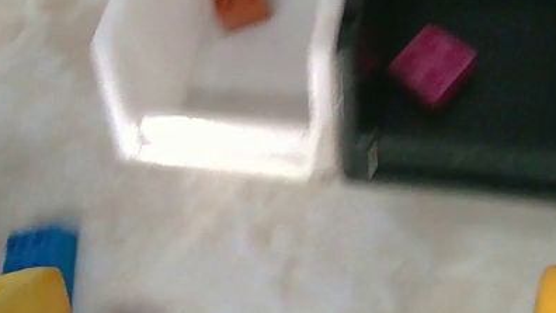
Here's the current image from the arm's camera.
If this photo were flipped left-to-right, on which side would the pink brick @ [434, 66] appear, left or right?
Left.

Were the photo reflected across its vertical midline, where would the pink brick @ [434, 66] end up, right or left?
Left.

